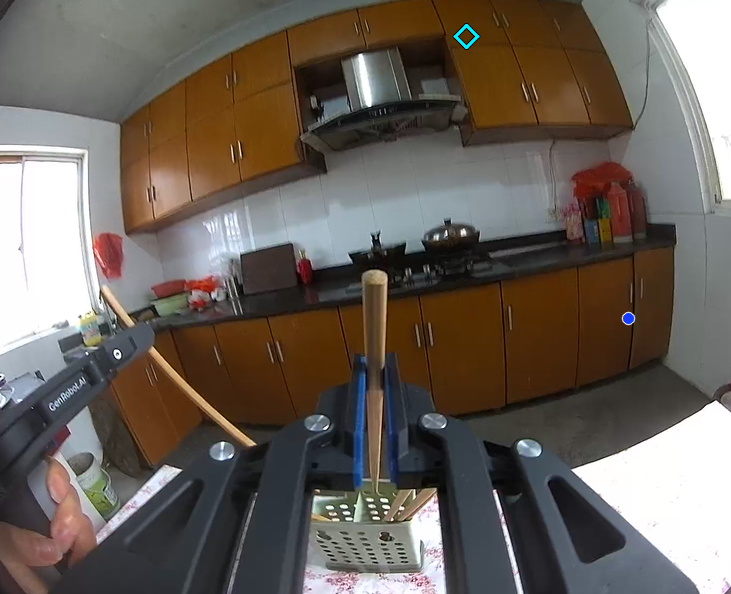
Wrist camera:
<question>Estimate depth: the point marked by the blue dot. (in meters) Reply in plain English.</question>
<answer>Along the camera's viewing axis, the point marked by the blue dot is 1.17 m out.</answer>
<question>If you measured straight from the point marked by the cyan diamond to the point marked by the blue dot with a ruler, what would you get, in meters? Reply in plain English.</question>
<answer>The distance separating the point marked by the cyan diamond and the point marked by the blue dot is roughly 1.77 m.</answer>
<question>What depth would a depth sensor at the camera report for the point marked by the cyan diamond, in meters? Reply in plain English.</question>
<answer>Seen from the camera, the point marked by the cyan diamond lies at a depth of 1.17 m.</answer>
